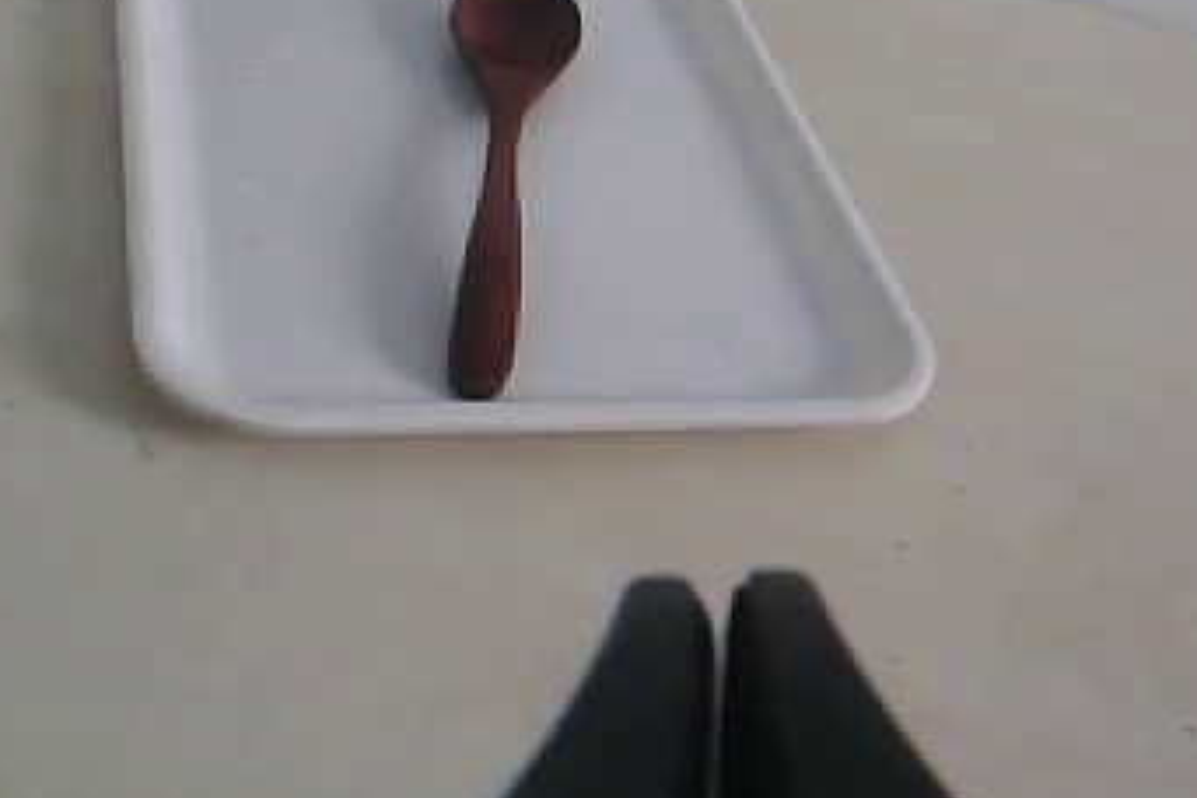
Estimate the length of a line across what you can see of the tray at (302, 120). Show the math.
Real size ≈ 19.8 cm
Opposite edges: (127, 150), (820, 150)
Size in the image = 820 - 127 = 693 px
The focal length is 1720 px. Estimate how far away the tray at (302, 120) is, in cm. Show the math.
Depth = focal length × real size / size in the image = 1720 × 19.8 / 693 = 49.1 cm
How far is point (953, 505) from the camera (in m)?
0.423
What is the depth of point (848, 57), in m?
0.599
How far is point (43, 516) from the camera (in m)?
0.348
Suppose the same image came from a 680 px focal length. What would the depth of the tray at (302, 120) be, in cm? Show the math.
Depth = focal length × real size / size in the image = 680 × 19.8 / 693 = 19.4 cm
